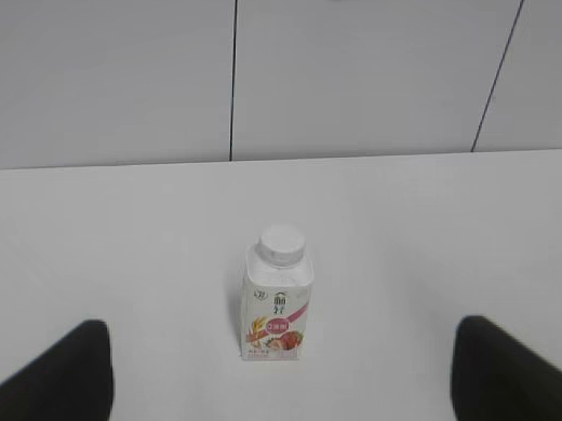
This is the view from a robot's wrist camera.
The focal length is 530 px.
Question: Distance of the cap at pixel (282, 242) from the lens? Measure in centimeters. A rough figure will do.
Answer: Close to 44 cm.

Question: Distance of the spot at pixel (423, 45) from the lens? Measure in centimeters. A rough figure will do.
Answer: Close to 73 cm.

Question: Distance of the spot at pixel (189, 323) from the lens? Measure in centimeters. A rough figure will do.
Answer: Close to 52 cm.

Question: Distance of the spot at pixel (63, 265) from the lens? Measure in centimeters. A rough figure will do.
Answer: Close to 57 cm.

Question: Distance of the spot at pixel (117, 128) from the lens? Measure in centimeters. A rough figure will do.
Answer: Close to 71 cm.

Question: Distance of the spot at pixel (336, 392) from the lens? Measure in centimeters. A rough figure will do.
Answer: Close to 47 cm.

